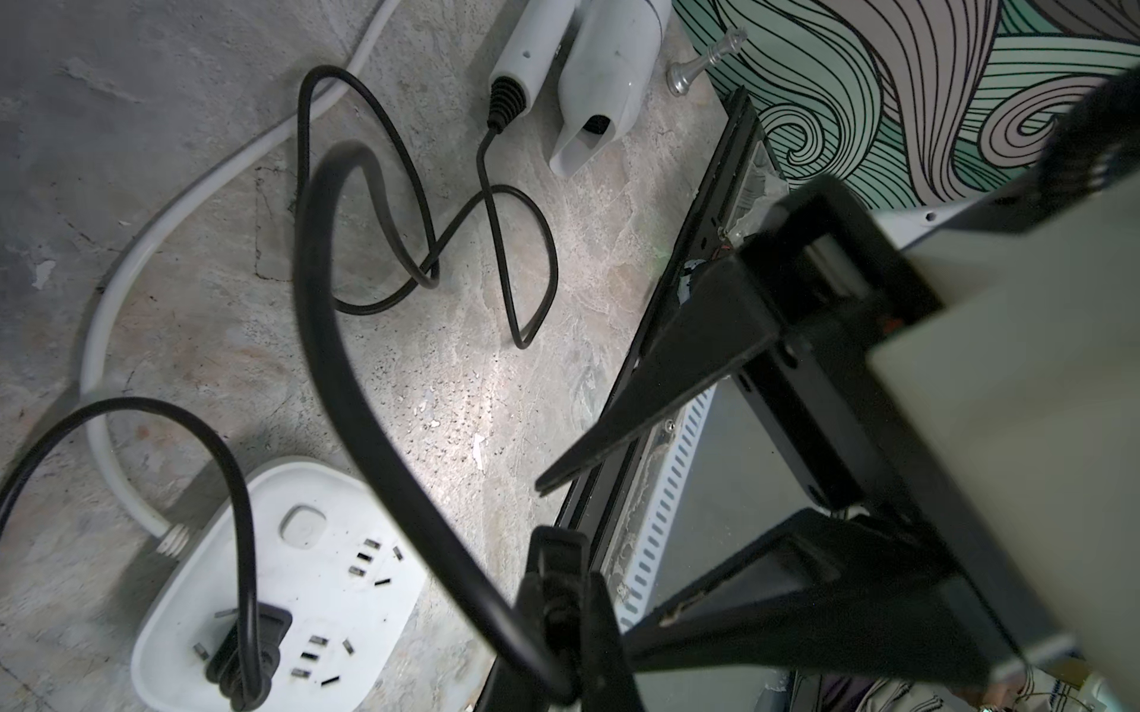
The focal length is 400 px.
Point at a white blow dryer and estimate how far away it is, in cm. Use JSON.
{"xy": [607, 70], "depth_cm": 27.3}
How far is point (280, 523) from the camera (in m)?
0.174
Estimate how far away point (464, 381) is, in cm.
26.2
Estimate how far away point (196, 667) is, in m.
0.155
